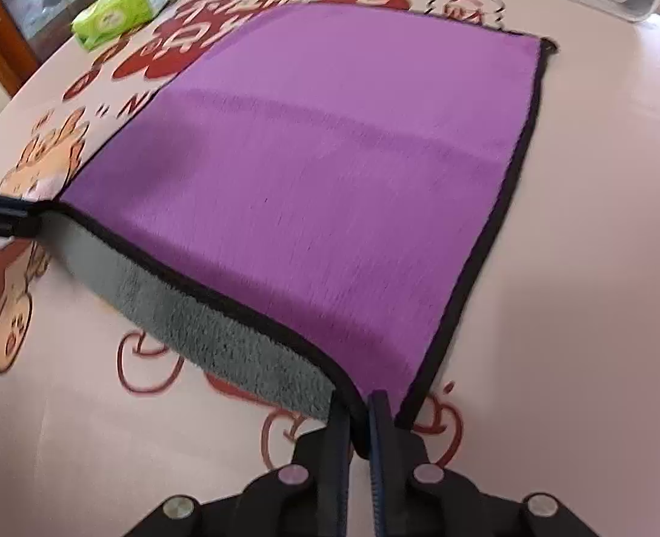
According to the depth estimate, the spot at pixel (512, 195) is 18.2 centimeters from the camera.
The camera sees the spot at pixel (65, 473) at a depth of 14.7 centimeters.
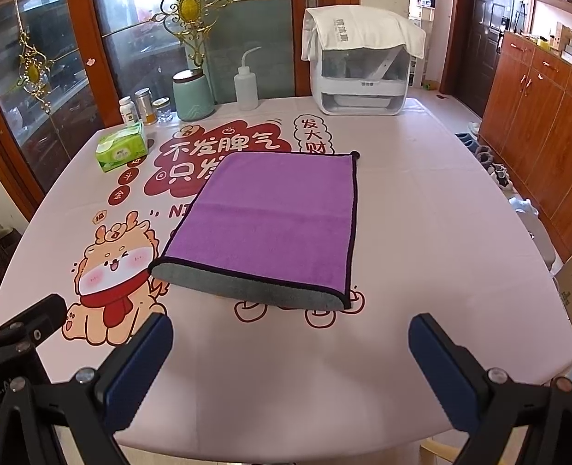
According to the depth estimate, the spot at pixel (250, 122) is 70.9 centimeters from the camera.
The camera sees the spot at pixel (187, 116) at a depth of 73.0 centimeters.
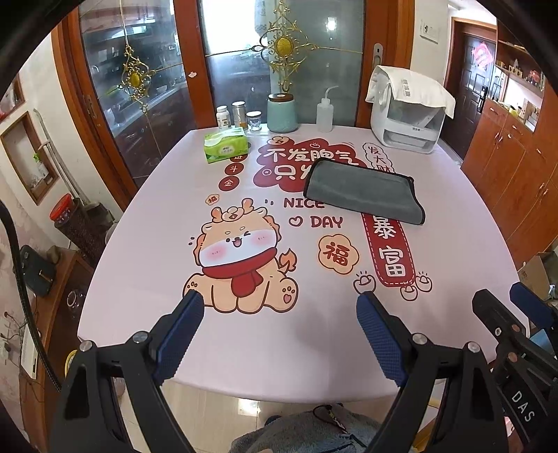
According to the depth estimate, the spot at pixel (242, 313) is 33.9 centimeters from the camera.
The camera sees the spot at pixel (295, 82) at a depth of 68.3 centimeters.
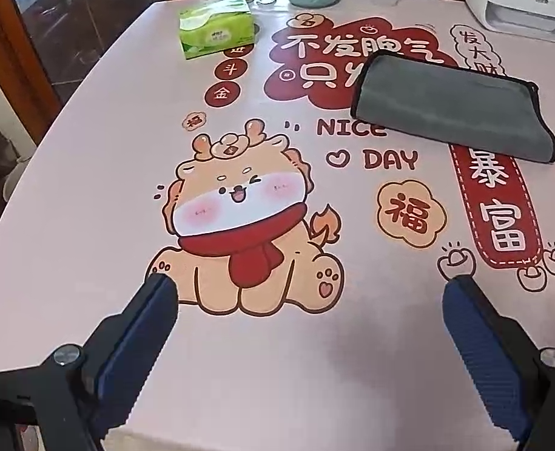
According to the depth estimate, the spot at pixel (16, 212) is 45.9 centimeters from the camera.
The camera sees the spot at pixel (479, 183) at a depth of 41.3 centimeters.
